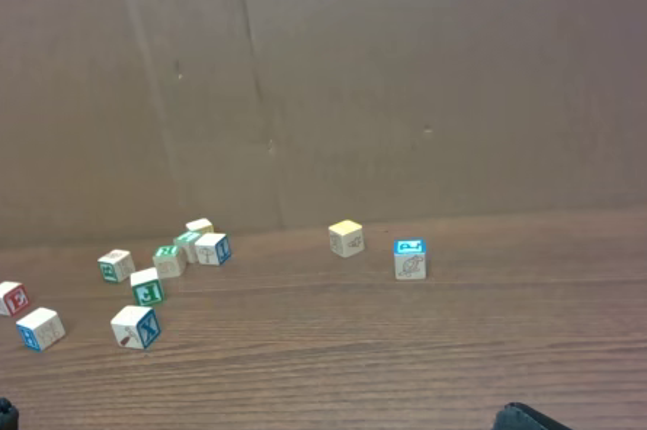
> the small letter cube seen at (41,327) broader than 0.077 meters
no
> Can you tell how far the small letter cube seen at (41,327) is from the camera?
About 0.476 meters.
